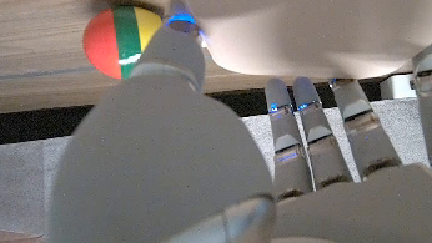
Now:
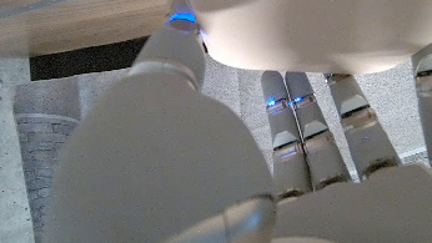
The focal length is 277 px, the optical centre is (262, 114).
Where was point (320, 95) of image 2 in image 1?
hidden
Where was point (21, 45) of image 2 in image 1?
out of view
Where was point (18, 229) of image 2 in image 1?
out of view
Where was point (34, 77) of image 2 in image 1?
out of view
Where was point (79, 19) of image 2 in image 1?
out of view
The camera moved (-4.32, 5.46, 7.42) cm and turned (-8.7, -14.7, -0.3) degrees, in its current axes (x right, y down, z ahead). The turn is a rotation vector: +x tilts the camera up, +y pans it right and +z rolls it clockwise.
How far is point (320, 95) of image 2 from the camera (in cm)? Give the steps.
Same point in image 1: hidden, so can't triangulate
Depth by eye ≈ 50.8 cm
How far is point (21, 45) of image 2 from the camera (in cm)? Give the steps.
Same point in image 1: out of view, so can't triangulate
Depth by eye ≈ 70.4 cm
